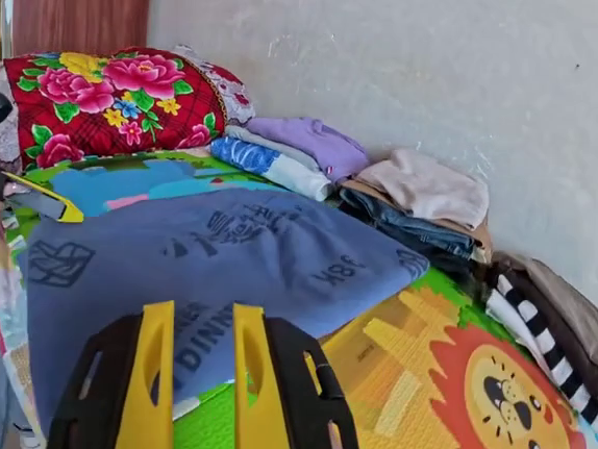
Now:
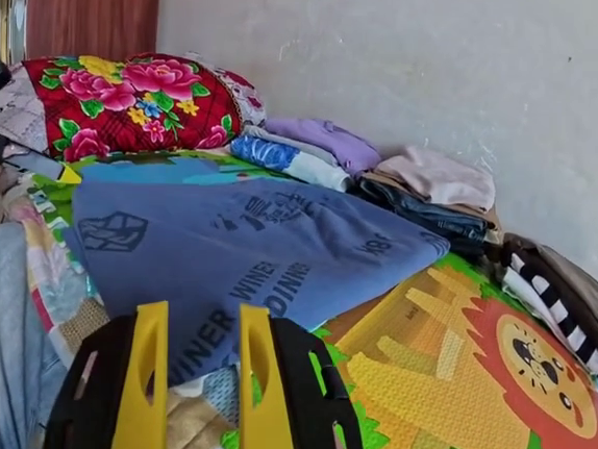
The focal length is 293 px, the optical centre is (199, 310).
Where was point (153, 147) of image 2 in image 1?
[130, 149]
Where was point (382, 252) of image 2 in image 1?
[342, 281]
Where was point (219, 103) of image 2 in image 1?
[202, 101]
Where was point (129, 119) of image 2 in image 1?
[105, 121]
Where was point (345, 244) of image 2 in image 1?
[302, 271]
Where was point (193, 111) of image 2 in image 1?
[174, 111]
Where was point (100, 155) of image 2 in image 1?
[74, 160]
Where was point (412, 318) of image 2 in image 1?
[363, 358]
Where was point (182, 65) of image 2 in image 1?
[167, 60]
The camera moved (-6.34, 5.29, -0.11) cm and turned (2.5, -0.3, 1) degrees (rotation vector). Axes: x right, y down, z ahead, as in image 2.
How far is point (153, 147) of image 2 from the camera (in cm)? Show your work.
Same point in image 1: (130, 149)
Lens distortion: too large to triangulate
Estimated depth ≈ 73.9 cm
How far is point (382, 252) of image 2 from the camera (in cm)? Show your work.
Same point in image 1: (342, 281)
Lens distortion: too large to triangulate
Estimated depth ≈ 34.3 cm
